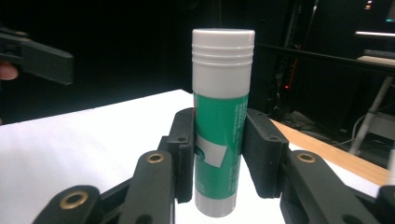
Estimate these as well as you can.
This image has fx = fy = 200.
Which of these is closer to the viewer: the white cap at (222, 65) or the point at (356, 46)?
the white cap at (222, 65)
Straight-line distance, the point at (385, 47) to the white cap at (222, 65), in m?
~1.69 m
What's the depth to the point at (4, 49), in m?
~0.16 m
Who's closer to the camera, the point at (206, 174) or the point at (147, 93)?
the point at (206, 174)
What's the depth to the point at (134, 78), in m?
~1.18 m
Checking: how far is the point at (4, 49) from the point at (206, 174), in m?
~0.19 m
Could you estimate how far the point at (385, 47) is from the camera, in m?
~1.25 m
